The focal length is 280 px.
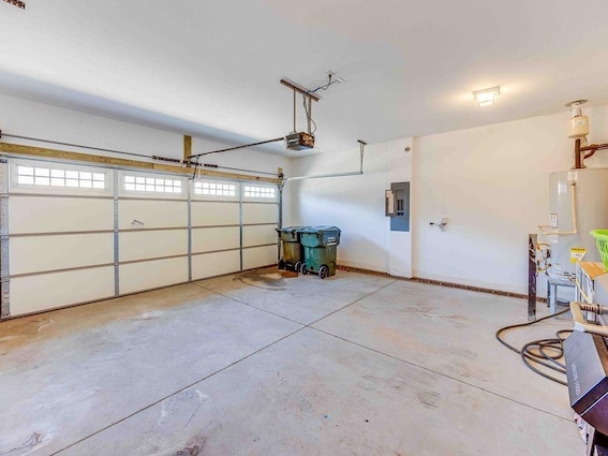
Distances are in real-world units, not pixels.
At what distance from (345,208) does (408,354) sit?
4.08m

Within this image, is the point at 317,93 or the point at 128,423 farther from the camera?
the point at 317,93

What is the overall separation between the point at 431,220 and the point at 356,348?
10.7 feet

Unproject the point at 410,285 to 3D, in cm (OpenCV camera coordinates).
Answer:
(189, 103, 490)

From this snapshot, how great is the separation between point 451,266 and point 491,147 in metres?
2.06

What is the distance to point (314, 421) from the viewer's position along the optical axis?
180 cm

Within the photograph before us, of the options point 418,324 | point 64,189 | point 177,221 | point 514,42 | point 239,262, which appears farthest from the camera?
point 239,262

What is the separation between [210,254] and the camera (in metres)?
5.73

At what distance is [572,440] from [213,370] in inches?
96.9

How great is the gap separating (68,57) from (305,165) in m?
4.94

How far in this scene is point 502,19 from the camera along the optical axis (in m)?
1.97

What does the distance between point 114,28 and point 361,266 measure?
5365 millimetres

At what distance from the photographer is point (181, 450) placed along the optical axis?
1.60 meters

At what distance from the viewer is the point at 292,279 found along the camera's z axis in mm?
5518

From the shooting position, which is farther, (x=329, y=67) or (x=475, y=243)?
(x=475, y=243)

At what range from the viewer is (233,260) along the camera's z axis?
6.13 metres

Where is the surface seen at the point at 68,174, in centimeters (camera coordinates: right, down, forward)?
(-335, -76, 403)

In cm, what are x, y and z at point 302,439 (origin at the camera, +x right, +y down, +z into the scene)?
(0, 126, 166)

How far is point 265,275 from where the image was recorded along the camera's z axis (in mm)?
5942

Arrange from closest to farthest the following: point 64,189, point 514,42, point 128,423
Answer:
1. point 128,423
2. point 514,42
3. point 64,189

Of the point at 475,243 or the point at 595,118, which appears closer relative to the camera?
the point at 595,118

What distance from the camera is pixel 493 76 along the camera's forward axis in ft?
9.21

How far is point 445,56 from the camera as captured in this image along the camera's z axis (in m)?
2.47
